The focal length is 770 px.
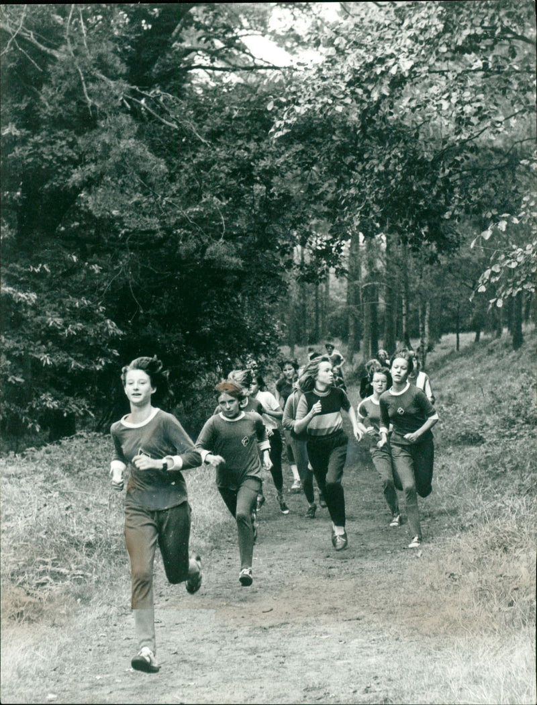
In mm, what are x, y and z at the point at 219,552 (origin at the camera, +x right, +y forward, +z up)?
(-508, 8023, -2091)

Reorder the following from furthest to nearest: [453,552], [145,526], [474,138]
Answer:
1. [474,138]
2. [453,552]
3. [145,526]

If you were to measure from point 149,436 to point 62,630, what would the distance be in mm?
1511

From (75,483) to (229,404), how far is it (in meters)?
1.81

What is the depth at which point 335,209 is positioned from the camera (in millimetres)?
9688

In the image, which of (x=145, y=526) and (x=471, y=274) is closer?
(x=145, y=526)

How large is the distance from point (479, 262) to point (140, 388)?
4.25 meters

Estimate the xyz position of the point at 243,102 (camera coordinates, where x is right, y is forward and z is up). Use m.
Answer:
(-0.32, 9.87, 3.21)

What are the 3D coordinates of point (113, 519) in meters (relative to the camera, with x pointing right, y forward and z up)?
(-1.40, 6.95, -1.51)

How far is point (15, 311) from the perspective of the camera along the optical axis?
8.59 metres

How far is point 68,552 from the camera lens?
662 centimetres

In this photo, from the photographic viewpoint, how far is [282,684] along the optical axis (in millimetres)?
5152

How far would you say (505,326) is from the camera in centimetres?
1245

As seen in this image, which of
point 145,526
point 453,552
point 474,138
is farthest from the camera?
point 474,138

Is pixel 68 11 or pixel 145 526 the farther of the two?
pixel 68 11

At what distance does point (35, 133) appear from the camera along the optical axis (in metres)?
8.92

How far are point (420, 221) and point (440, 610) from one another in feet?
15.0

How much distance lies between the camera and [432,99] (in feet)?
26.9

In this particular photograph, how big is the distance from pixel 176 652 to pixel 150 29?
6625 mm

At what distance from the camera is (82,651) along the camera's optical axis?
536 cm

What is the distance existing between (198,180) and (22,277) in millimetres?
2252

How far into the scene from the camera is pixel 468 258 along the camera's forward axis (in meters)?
8.53

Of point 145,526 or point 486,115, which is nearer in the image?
point 145,526
